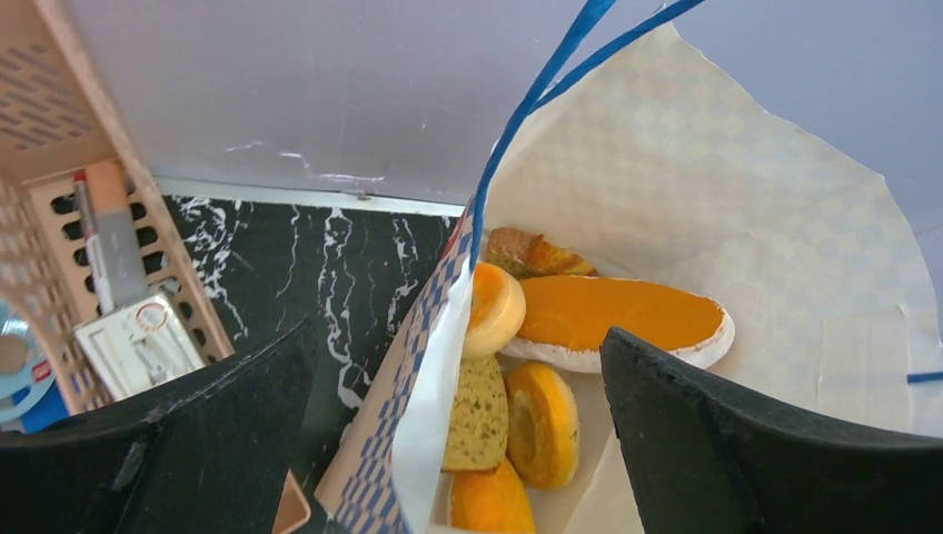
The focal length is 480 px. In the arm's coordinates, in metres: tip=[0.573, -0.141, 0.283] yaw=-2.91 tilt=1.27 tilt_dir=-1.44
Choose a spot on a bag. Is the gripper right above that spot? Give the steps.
Bag: pixel (646, 167)
Where the gripper would land: (451, 336)
Gap right in the picture ≈ 0.146 m
Gap up in the picture ≈ 0.135 m
Picture right, in the arm's axes = (cos(yaw), sin(yaw)) = (cos(-2.91), sin(-2.91)) = (-0.973, -0.230)
Picture up, in the arm's axes = (-sin(yaw), cos(yaw)) = (0.230, -0.973)
Move = gap right · picture right + gap up · picture up = 0.146 · (-0.973, -0.230) + 0.135 · (0.230, -0.973) = (-0.111, -0.165) m
New position = tip + move = (0.573, -0.141) + (-0.111, -0.165) = (0.462, -0.306) m
Length of the move = √((-0.111)² + (-0.165)²) = 0.199 m
Lined up (within 0.02 m)? 0.199 ≥ 0.02, so no
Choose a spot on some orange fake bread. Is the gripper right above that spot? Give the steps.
Orange fake bread: pixel (489, 505)
Where the gripper would land: (451, 336)
Gap right in the picture ≈ 0.093 m
Gap up in the picture ≈ -0.066 m
Picture right, in the arm's axes = (cos(yaw), sin(yaw)) = (cos(-2.91), sin(-2.91)) = (-0.973, -0.230)
Picture up, in the arm's axes = (-sin(yaw), cos(yaw)) = (0.230, -0.973)
Move = gap right · picture right + gap up · picture up = 0.093 · (-0.973, -0.230) + (-0.066) · (0.230, -0.973) = (-0.106, 0.043) m
New position = tip + move = (0.573, -0.141) + (-0.106, 0.043) = (0.467, -0.098) m
Length of the move = √((-0.106)² + 0.043²) = 0.114 m
Lined up (within 0.02 m)? 0.114 ≥ 0.02, so no
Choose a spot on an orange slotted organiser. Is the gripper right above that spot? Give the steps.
Orange slotted organiser: pixel (63, 132)
Where the gripper would land: (451, 336)
Gap right in the picture ≈ -0.227 m
Gap up in the picture ≈ 0.177 m
Picture right, in the arm's axes = (cos(yaw), sin(yaw)) = (cos(-2.91), sin(-2.91)) = (-0.973, -0.230)
Picture up, in the arm's axes = (-sin(yaw), cos(yaw)) = (0.230, -0.973)
Move = gap right · picture right + gap up · picture up = -0.227 · (-0.973, -0.230) + 0.177 · (0.230, -0.973) = (0.262, -0.120) m
New position = tip + move = (0.573, -0.141) + (0.262, -0.120) = (0.835, -0.261) m
Length of the move = √(0.262² + (-0.120)²) = 0.288 m
Lined up (within 0.02 m)? 0.288 ≥ 0.02, so no
